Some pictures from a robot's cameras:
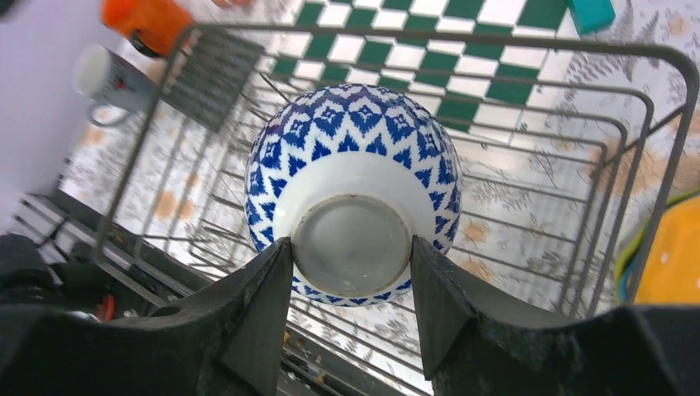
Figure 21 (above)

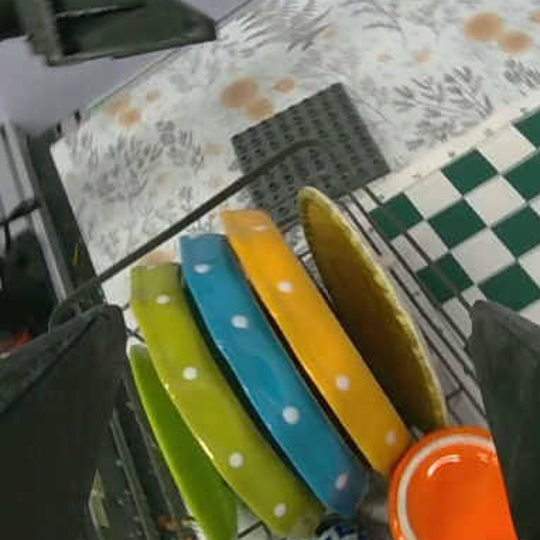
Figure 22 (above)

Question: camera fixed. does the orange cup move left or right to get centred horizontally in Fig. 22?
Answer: left

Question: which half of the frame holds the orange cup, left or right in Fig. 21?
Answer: left

